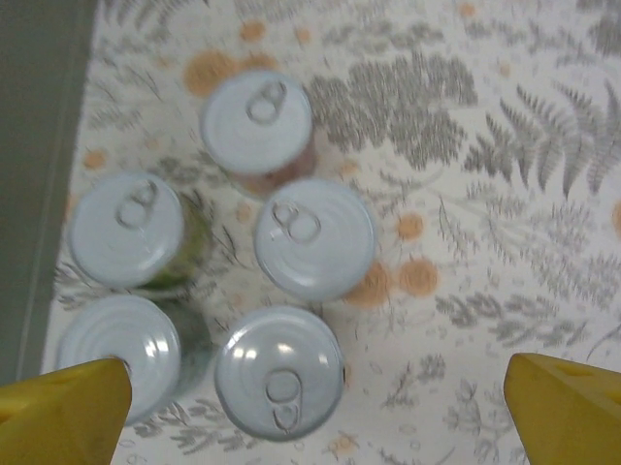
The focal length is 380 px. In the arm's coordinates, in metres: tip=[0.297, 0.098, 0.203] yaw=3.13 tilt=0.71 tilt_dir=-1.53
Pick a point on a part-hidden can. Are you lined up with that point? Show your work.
Part-hidden can: pixel (139, 234)
Where the gripper would land, going straight down: (326, 354)
Offset right in the image ~ -0.115 m
Offset up in the image ~ 0.072 m
Image right, in the arm's axes = (cos(yaw), sin(yaw)) = (cos(3.13), sin(3.13)) = (-1.000, 0.012)
Image up, in the arm's axes = (-sin(yaw), cos(yaw)) = (-0.012, -1.000)
Move = offset right * image right + offset up * image up = -0.115 * (-1.000, 0.012) + 0.072 * (-0.012, -1.000) = (0.114, -0.073) m
Goal = tip + move = (0.297, 0.098) + (0.114, -0.073) = (0.411, 0.025) m
Length of the move = sqrt(0.114**2 + (-0.073)**2) = 0.135 m
Lined up (within 0.02 m)? 0.135 >= 0.02, so no
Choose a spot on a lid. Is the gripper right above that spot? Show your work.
Lid: pixel (278, 365)
Where the gripper would land, going straight down: (326, 354)
Offset right in the image ~ -0.028 m
Offset up in the image ~ -0.006 m
Image right, in the arm's axes = (cos(yaw), sin(yaw)) = (cos(3.13), sin(3.13)) = (-1.000, 0.012)
Image up, in the arm's axes = (-sin(yaw), cos(yaw)) = (-0.012, -1.000)
Move = offset right * image right + offset up * image up = -0.028 * (-1.000, 0.012) + (-0.006) * (-0.012, -1.000) = (0.028, 0.006) m
Goal = tip + move = (0.297, 0.098) + (0.028, 0.006) = (0.325, 0.104) m
Length of the move = sqrt(0.028**2 + 0.006**2) = 0.029 m
Lined up (within 0.02 m)? 0.029 >= 0.02, so no
